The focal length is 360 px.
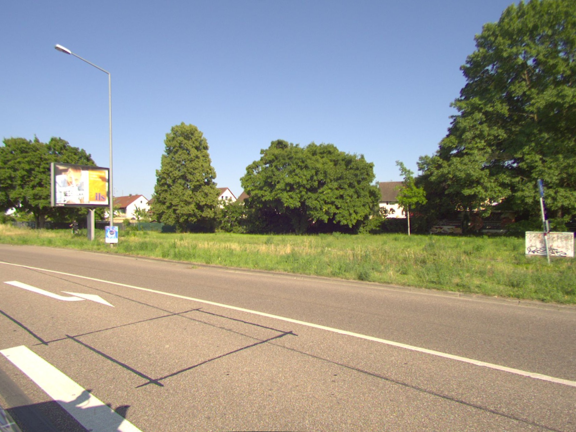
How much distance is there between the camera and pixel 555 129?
3171cm

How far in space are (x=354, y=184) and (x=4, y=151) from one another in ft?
167

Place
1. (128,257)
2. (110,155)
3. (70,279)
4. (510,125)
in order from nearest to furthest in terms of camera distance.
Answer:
(70,279)
(128,257)
(110,155)
(510,125)

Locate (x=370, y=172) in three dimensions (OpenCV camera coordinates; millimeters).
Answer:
(8482, -4382, 37895)

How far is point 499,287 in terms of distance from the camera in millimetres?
8047

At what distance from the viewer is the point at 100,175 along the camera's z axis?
24.9 meters

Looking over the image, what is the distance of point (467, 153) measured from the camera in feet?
122

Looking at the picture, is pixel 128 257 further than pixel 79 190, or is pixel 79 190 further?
pixel 79 190

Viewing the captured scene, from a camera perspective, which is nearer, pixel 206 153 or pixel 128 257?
pixel 128 257

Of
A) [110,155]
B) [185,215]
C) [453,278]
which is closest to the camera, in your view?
[453,278]

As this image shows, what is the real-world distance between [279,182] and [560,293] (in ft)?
113

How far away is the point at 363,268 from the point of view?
1039 centimetres

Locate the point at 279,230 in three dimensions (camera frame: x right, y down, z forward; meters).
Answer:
(-1.26, 1.91, 49.71)

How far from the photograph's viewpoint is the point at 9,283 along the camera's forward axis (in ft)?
28.2

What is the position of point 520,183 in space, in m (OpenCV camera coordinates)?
(20.00, -2.72, 32.45)

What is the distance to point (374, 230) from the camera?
4509 centimetres

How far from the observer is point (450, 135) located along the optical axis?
119 ft

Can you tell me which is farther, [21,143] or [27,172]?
[21,143]

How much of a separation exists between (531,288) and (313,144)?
35.7 m

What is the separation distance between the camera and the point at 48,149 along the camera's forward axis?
53396 mm

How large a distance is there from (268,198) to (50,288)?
3006 cm

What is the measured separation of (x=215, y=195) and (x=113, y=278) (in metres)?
39.3

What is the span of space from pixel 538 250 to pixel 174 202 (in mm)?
39601
